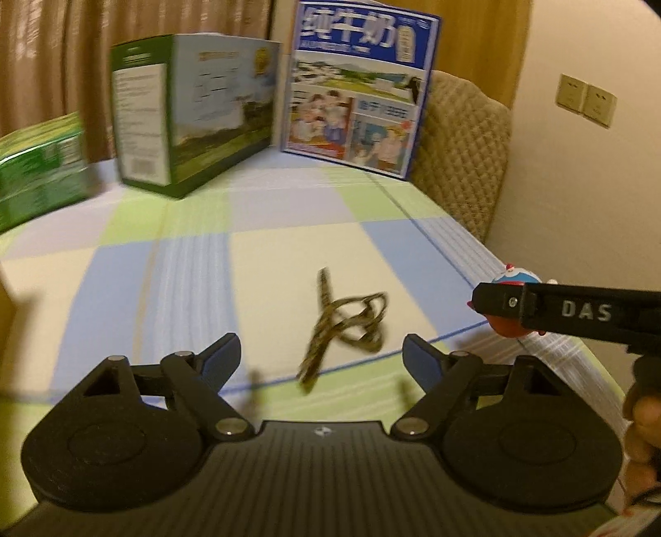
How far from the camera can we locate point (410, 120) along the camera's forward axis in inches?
16.88

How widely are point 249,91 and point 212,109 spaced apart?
97mm

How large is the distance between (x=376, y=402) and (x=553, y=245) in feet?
2.481

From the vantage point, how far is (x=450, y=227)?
38.1 centimetres

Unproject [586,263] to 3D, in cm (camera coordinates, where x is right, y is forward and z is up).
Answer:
(65.4, 56.1, -0.2)

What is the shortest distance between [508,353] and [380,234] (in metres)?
0.187

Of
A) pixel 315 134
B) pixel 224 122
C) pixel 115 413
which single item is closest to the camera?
pixel 115 413

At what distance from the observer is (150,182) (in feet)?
1.120

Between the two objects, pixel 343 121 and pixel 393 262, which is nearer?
pixel 393 262

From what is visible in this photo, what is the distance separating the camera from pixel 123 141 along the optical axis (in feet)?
1.049

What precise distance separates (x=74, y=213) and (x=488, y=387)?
0.437 meters

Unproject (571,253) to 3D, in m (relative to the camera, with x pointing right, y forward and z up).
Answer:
(0.634, 0.599, 0.024)

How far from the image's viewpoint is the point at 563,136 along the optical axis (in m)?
0.557

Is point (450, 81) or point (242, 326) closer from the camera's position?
point (242, 326)

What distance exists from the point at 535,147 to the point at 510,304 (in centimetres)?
77.0

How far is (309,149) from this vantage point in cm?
50.5

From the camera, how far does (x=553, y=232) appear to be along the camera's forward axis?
64.5cm

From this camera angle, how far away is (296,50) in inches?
16.22

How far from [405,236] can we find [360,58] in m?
0.286

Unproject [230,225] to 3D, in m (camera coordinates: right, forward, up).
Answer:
(-0.098, 0.316, 0.039)

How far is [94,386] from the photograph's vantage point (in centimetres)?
6.8

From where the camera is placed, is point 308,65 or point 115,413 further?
point 308,65

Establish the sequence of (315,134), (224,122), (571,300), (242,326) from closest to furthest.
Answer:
(571,300)
(242,326)
(224,122)
(315,134)
